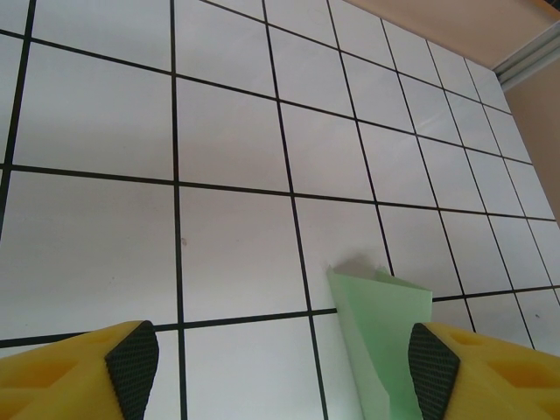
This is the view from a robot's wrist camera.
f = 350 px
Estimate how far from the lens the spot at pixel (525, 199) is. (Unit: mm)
It's about 518 millimetres away.
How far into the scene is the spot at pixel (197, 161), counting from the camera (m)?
0.268 metres from the camera.
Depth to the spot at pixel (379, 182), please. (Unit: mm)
Its depth is about 365 millimetres.
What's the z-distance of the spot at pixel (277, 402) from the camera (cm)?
It's 23.1 centimetres away.
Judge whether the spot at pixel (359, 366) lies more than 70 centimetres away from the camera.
No
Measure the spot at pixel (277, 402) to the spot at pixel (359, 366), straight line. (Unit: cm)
Looks like 7.3 centimetres.
